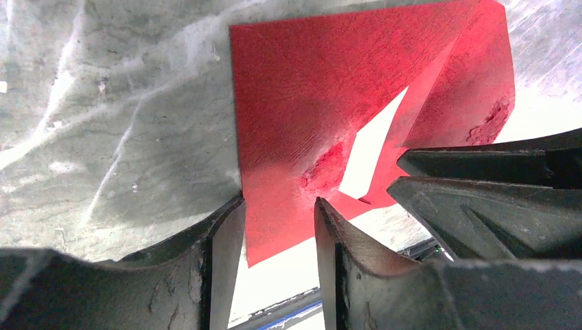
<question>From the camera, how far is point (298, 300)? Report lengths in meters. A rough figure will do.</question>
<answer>0.35 m</answer>
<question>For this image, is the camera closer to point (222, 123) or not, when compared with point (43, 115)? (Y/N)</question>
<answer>N</answer>
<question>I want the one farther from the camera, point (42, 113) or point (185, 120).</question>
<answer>point (185, 120)</answer>
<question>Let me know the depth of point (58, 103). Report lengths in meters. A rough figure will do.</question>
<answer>0.08 m</answer>
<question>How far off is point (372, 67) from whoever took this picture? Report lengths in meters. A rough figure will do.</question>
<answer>0.12 m</answer>
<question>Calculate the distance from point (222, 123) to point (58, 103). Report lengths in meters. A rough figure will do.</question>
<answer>0.05 m</answer>
